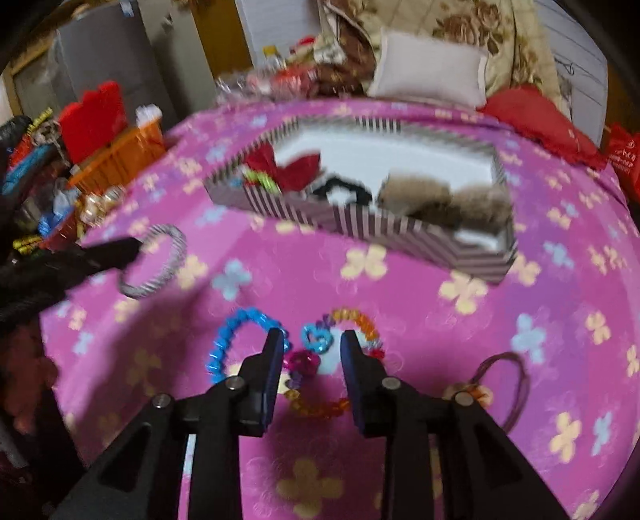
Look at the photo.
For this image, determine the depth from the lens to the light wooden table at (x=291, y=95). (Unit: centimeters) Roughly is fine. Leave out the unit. Not in view.
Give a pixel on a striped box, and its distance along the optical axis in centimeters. (x=400, y=236), 18cm
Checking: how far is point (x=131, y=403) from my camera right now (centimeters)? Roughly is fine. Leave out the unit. 15
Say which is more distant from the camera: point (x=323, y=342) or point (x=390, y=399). point (x=323, y=342)
